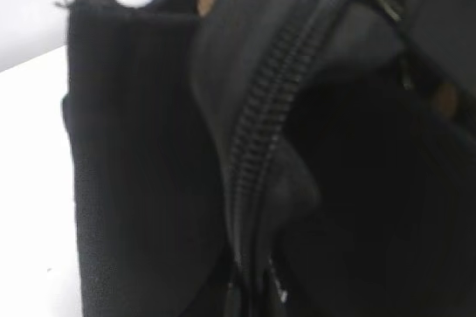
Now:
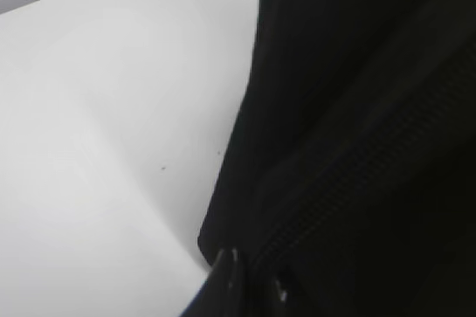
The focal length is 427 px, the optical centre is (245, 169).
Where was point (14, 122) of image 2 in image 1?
out of view
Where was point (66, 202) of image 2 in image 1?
out of view
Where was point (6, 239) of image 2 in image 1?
out of view
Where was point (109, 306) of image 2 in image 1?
out of view
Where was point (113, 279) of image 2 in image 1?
out of view
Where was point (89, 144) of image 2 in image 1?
out of view
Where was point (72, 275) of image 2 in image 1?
out of view
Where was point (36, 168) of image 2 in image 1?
out of view
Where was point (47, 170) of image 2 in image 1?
out of view
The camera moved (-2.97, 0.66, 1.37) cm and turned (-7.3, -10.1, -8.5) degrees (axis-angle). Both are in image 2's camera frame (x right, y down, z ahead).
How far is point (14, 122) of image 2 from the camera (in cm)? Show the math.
In image 1: out of view, so can't triangulate
Depth: about 21.9 cm
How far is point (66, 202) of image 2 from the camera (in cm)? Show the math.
In image 1: out of view, so can't triangulate
Depth: about 19.7 cm
